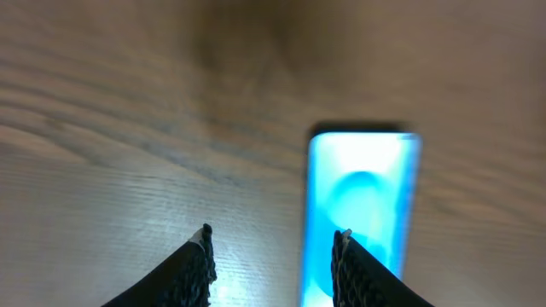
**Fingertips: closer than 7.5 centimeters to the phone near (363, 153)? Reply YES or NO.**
NO.

